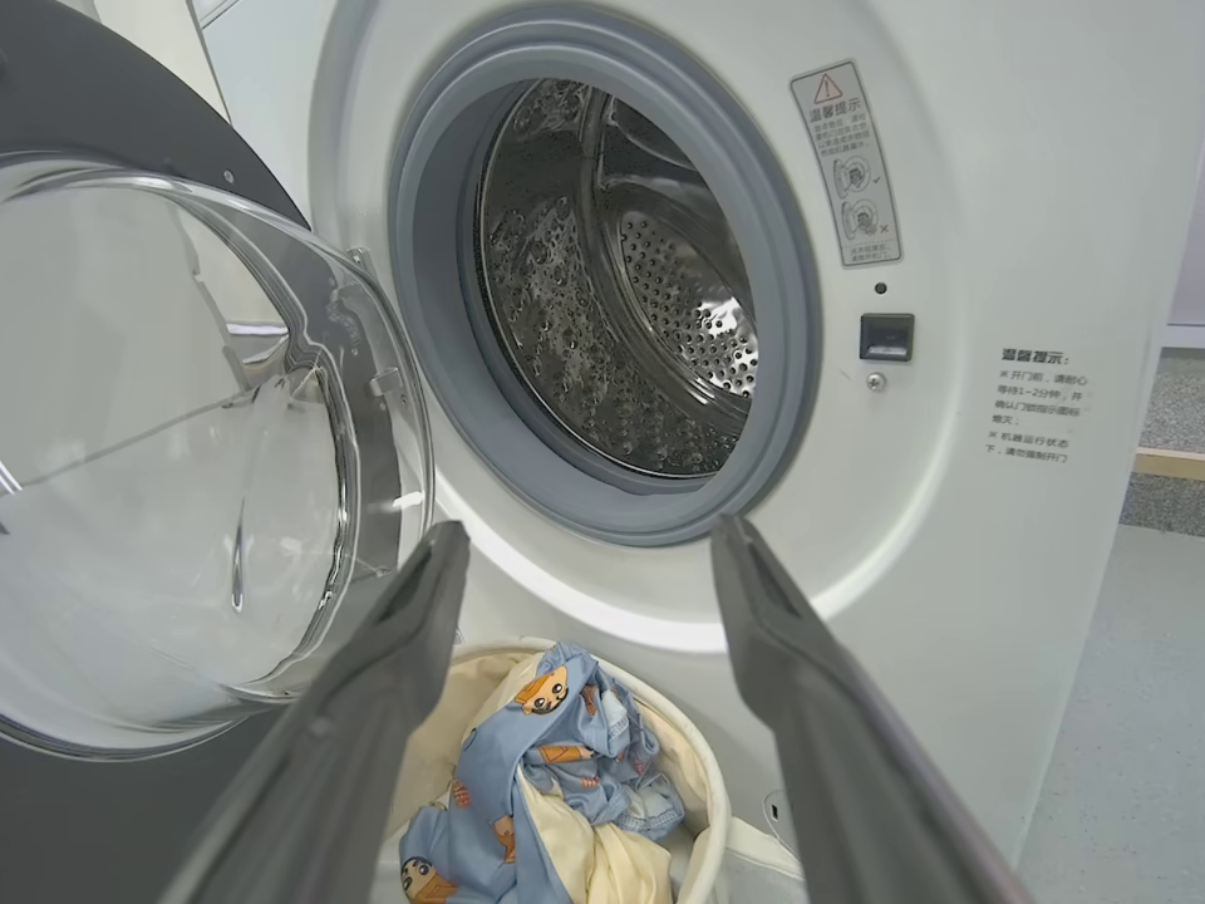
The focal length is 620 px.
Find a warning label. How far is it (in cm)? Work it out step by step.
Pixel: (829, 96)
Edges: (822, 70), (879, 261)
Apparent size = sqrt((879 - 822)**2 + (261 - 70)**2) = 199 px
Actual size ~ 8.4 cm
Depth = focal length * actual size / apparent size = 620 * 8.4 / 199 = 26.2 cm
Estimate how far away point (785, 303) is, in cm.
30.5
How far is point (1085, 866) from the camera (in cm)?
49.1
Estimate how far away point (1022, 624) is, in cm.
28.8
